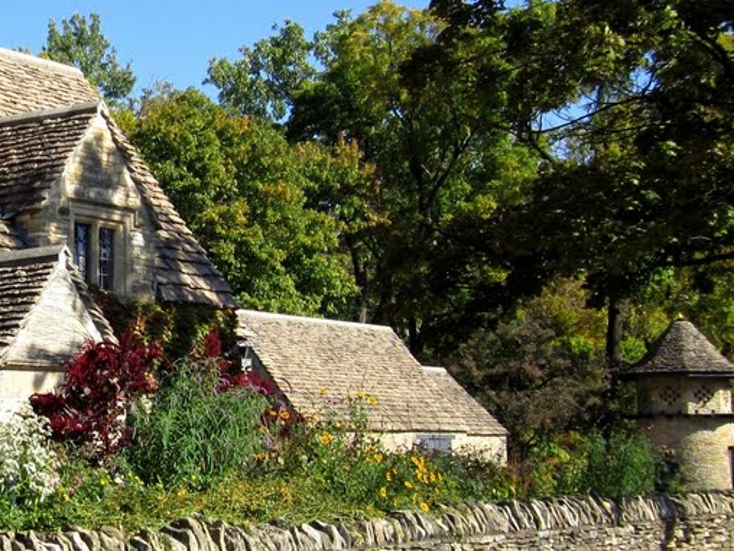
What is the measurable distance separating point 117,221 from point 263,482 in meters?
8.09

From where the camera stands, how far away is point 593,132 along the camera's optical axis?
22765 mm

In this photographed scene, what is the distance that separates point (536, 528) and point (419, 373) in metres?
21.0

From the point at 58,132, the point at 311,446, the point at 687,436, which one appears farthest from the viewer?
the point at 687,436

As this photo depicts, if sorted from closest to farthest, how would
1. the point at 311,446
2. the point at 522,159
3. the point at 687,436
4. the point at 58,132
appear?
the point at 311,446
the point at 58,132
the point at 687,436
the point at 522,159

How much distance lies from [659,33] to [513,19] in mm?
2338

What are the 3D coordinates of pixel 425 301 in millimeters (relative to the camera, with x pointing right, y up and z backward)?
(1005, -446, -22685)

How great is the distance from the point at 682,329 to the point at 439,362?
18848 mm

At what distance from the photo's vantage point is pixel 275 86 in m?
67.2

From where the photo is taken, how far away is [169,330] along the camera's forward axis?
2041 centimetres

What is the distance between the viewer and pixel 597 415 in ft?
127

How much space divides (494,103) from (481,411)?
1780 centimetres

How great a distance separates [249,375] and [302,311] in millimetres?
25700

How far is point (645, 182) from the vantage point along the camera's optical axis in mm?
19809

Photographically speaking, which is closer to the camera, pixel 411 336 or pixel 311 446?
pixel 311 446

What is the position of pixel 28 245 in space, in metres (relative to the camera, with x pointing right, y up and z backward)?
(-5.23, 0.46, -19.37)

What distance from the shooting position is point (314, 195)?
158ft

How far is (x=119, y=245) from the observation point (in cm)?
2102

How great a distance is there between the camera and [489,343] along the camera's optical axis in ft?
141

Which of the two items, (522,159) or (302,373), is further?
(522,159)

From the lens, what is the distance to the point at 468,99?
22800 mm

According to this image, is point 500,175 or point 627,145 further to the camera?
point 500,175

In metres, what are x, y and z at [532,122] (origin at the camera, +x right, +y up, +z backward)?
(2.95, 2.76, -23.35)
